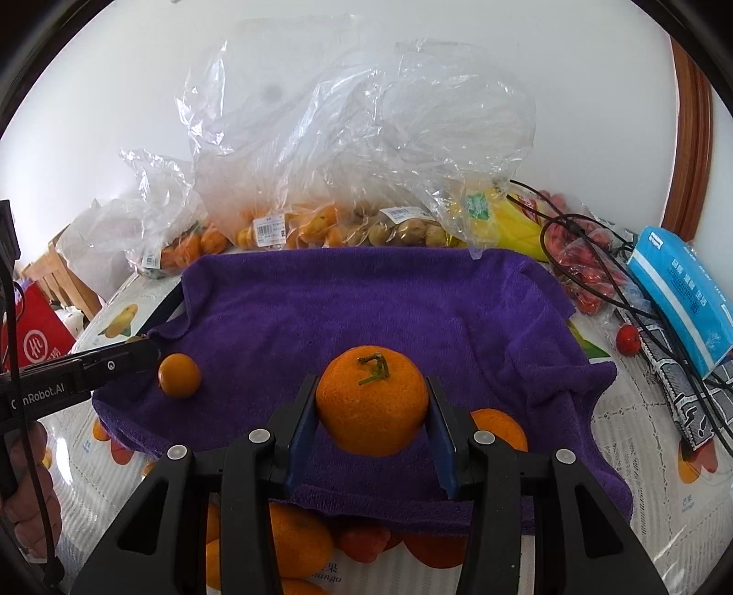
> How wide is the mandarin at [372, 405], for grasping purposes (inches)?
Roughly 1.6 inches.
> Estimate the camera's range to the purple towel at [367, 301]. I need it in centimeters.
Somewhere near 23.9 centimeters.
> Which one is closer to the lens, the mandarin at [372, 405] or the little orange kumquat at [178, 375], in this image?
The mandarin is nearer.
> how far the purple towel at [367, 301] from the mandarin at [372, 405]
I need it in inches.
Around 6.1 inches.
